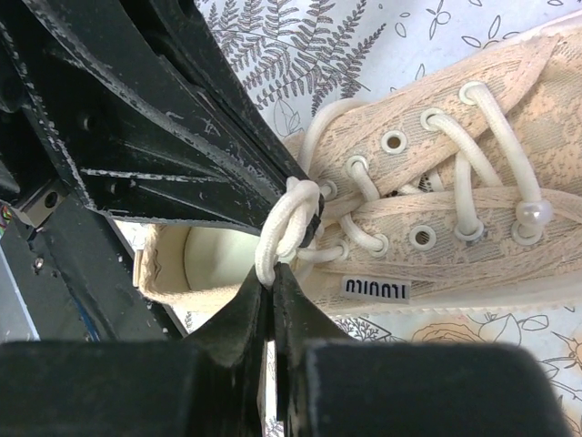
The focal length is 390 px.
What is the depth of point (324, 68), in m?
0.23
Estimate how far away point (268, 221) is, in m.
0.12
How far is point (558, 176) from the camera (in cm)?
13.5
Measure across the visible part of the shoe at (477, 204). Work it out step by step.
Actual size ≈ 8.7 cm
Endpoints: (470, 57), (483, 306)
Apparent size = √((483 − 470)² + (306 − 57)²) = 249 px
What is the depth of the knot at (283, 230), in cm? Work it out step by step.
Actual size ≈ 1.3 cm
Endpoints: (265, 222), (302, 240)
Apparent size = √((302 − 265)² + (240 − 222)²) = 41 px
Depth = focal length × actual size ÷ apparent size = 390 × 1.3 ÷ 41 = 12.4 cm
